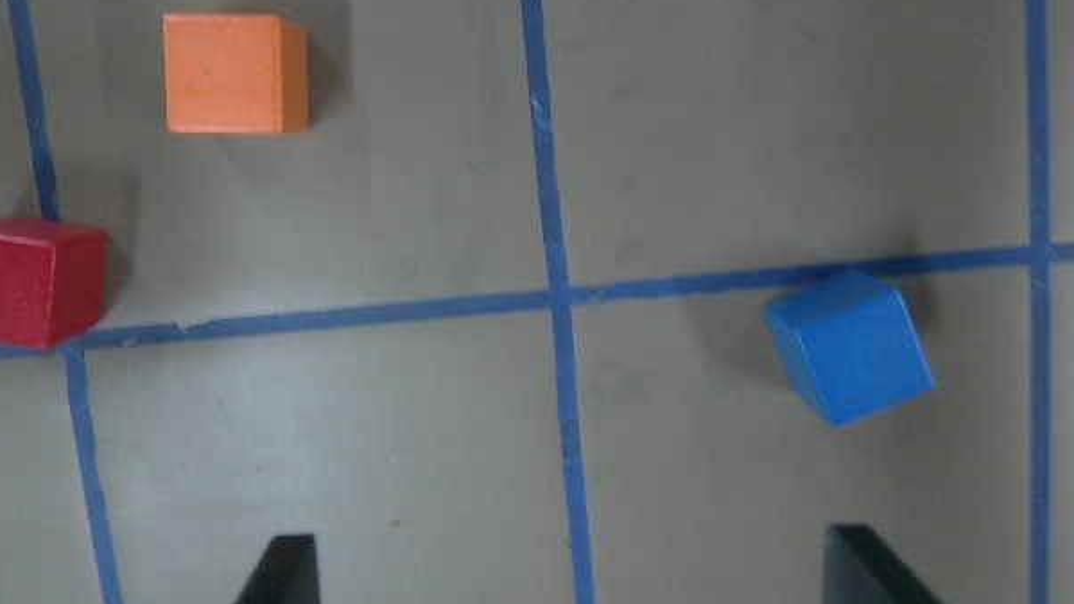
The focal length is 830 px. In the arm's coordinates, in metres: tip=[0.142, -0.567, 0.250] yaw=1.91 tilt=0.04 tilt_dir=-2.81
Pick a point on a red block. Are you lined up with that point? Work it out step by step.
Red block: at (24, 284)
Going straight down, the gripper lands at: (533, 333)
Offset right in the picture ≈ -0.221 m
Offset up in the picture ≈ 0.035 m
Picture right, in the arm's axes = (cos(yaw), sin(yaw)) = (cos(1.91), sin(1.91)) = (-0.333, 0.943)
Picture up, in the arm's axes = (-sin(yaw), cos(yaw)) = (-0.943, -0.333)
Move = offset right × picture right + offset up × picture up = -0.221 × (-0.333, 0.943) + 0.035 × (-0.943, -0.333) = (0.041, -0.220) m
New position = tip + move = (0.142, -0.567) + (0.041, -0.220) = (0.183, -0.787) m
Distance to move = √(0.041² + (-0.220)²) = 0.224 m
Lined up (within 0.02 m)? 0.224 ≥ 0.02, so no
